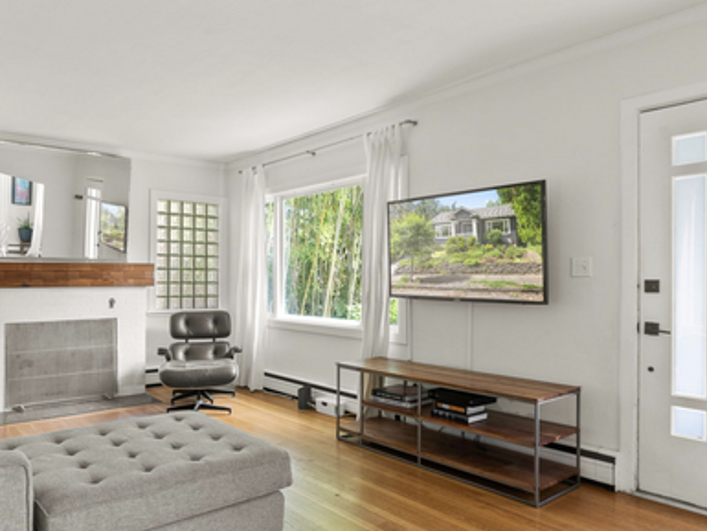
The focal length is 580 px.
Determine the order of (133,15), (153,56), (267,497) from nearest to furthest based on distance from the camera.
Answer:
(267,497)
(133,15)
(153,56)

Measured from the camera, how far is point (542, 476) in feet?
10.3

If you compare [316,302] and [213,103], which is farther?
[316,302]

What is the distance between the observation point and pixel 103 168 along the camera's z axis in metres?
5.62

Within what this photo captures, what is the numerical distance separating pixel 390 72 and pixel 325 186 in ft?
5.33

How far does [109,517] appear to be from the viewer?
6.00ft

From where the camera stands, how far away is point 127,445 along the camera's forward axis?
7.67ft

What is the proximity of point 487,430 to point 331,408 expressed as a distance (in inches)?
72.3

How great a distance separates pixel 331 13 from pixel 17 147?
3669 mm

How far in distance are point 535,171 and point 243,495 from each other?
2.54 meters

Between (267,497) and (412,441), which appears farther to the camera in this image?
(412,441)

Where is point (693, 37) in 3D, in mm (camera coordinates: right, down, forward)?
(1622, -1093, 2996)

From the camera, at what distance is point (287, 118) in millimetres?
4771

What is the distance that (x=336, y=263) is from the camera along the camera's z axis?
524 cm

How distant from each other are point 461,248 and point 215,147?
122 inches

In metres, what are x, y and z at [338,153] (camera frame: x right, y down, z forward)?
(-0.15, -0.97, 5.08)

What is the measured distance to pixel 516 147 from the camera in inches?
147

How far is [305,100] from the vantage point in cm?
429

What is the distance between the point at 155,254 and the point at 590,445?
4.51m

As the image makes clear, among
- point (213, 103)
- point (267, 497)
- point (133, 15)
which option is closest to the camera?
point (267, 497)

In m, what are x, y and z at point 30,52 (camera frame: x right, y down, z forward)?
(-1.90, -1.25, 3.28)

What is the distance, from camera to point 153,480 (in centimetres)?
197
